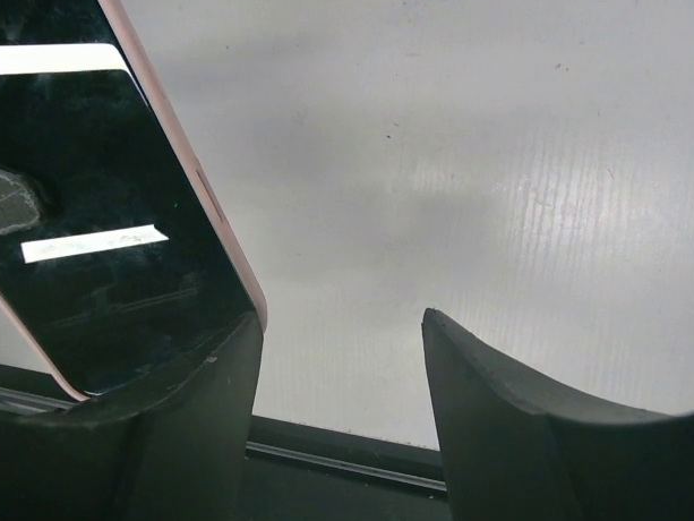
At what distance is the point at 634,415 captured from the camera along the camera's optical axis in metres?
0.067

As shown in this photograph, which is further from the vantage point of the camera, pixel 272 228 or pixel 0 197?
pixel 272 228

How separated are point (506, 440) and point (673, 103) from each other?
25.7cm

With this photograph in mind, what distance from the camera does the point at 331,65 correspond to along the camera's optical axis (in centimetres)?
29.0

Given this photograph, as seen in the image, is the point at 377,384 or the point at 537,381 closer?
the point at 537,381

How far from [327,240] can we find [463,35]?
6.05 inches

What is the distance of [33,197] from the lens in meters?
0.121

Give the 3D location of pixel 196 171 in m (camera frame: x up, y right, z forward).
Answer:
(0.027, -0.045, 0.133)

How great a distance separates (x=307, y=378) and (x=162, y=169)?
0.236 metres

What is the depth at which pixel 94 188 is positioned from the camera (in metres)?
0.126

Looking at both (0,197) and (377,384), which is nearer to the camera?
(0,197)

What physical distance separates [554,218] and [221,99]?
23.7 cm

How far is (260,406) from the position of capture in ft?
1.140

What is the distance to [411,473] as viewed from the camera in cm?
32.3

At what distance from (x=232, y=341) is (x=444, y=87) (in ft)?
0.735

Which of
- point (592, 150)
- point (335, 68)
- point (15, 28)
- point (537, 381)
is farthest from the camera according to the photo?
point (335, 68)

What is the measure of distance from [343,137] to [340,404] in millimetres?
193

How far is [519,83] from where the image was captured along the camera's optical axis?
26.2 centimetres

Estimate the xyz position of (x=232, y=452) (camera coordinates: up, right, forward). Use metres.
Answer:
(-0.048, -0.029, 0.109)

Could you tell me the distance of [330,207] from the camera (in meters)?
0.306

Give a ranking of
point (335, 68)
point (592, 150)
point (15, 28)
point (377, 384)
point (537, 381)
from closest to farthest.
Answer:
point (537, 381), point (15, 28), point (592, 150), point (335, 68), point (377, 384)

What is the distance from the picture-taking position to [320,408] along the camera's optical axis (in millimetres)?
333

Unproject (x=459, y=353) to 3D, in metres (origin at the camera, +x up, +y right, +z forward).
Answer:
(-0.022, 0.026, 0.102)
